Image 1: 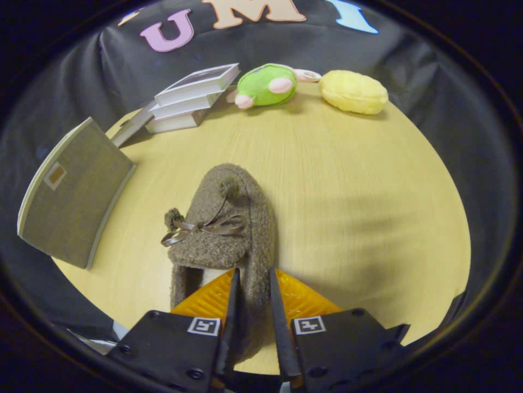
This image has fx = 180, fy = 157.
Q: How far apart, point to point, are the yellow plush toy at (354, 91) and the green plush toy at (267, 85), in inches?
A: 7.2
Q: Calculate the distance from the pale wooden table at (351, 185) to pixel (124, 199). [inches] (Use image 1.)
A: 15.9
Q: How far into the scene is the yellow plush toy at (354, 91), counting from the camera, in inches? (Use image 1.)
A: 10.7
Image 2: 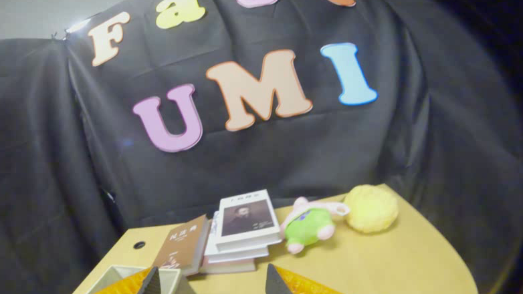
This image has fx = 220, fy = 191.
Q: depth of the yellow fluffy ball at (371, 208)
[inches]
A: 21.1
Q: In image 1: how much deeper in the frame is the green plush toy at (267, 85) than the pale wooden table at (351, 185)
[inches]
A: 2.5
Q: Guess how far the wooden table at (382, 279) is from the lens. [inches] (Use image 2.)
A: 14.4
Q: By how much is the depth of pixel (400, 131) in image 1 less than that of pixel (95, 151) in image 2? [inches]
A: 23.4
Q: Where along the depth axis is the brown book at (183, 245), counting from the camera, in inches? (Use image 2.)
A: 21.1
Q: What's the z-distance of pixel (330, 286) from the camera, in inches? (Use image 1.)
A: 6.3
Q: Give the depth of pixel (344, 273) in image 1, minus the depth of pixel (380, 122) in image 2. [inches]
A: -26.6
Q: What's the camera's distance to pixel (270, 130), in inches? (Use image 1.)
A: 12.6
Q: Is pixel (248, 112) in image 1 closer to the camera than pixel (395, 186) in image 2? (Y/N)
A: Y
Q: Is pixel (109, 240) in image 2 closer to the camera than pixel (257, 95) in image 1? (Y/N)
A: N
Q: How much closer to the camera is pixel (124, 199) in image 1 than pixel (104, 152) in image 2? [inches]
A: 23.7
